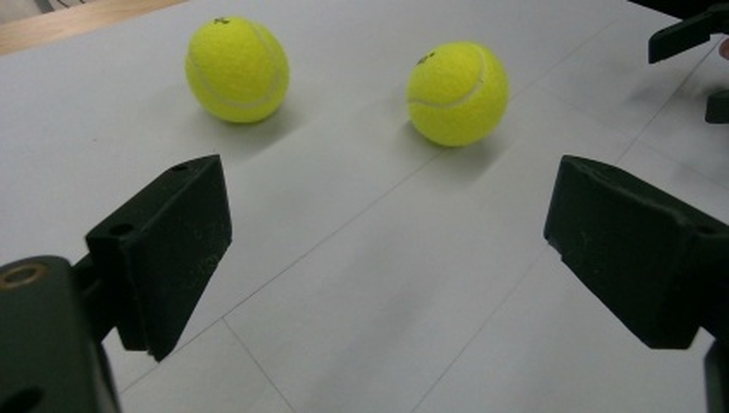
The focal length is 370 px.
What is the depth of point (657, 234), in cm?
6.7
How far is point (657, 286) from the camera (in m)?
0.067
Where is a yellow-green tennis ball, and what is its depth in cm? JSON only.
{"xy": [236, 64], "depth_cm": 21.9}
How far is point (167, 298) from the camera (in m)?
0.070
